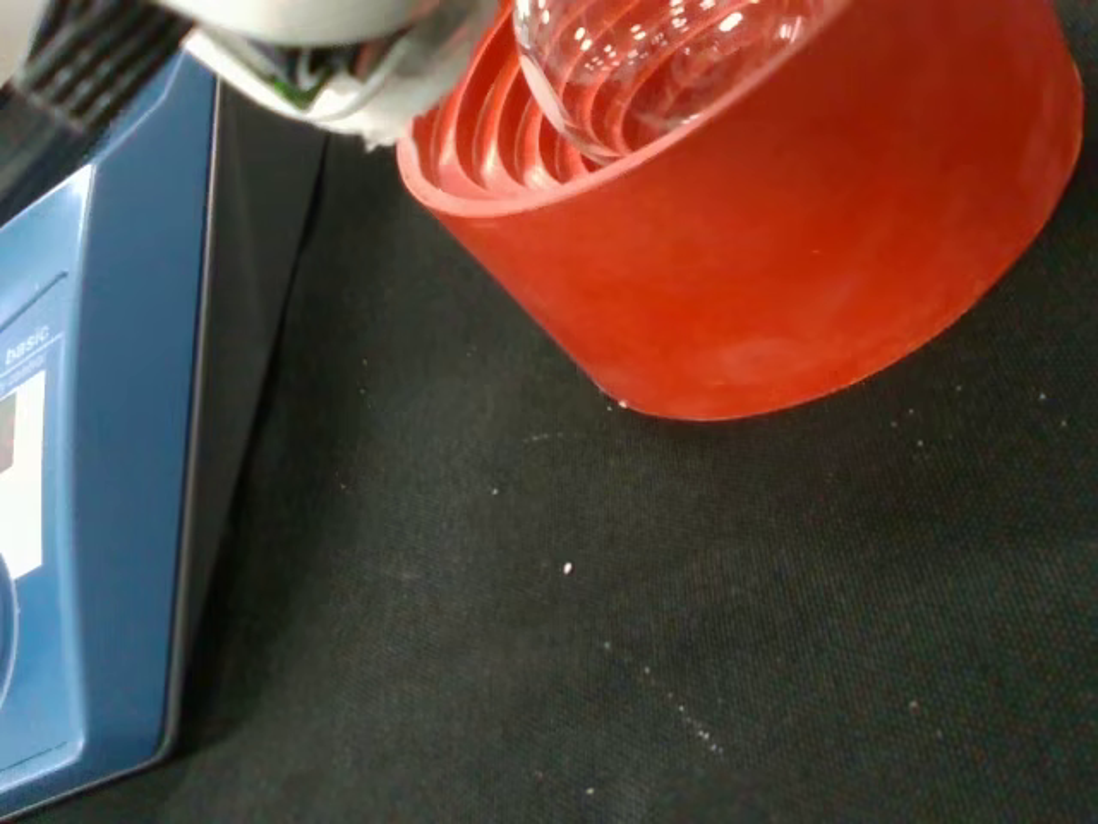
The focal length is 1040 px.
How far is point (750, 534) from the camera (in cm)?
14.4
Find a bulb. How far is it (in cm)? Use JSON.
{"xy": [661, 60], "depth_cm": 15.3}
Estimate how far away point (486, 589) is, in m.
0.17
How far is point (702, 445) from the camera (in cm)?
15.9
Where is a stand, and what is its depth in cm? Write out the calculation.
Pixel: (772, 239)
Edge pixels: (429, 210), (1054, 210)
Span in the image = 1054 − 429 = 625 px
True span ≈ 8.6 cm
Depth = focal length × true span ÷ span in the image = 1040 × 8.6 ÷ 625 = 14.3 cm
